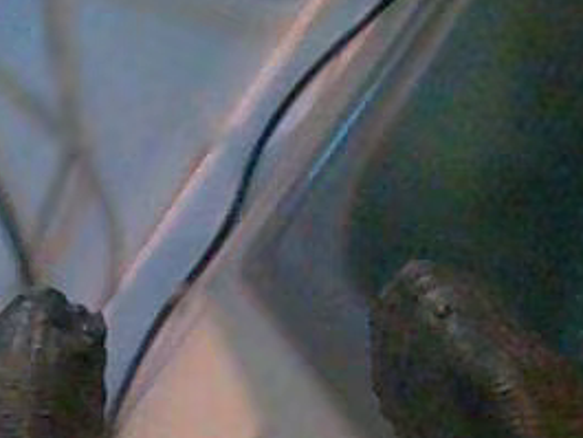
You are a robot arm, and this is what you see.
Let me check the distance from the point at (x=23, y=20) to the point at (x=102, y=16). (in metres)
Approximately 0.044 m.
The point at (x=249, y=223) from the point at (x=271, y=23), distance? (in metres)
Best guess: 0.117 m.
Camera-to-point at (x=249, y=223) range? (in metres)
Depth: 0.512 m.
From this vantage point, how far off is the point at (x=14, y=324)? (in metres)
Approximately 0.089 m.
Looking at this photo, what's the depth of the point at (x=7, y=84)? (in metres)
It's roughly 0.481 m from the lens.
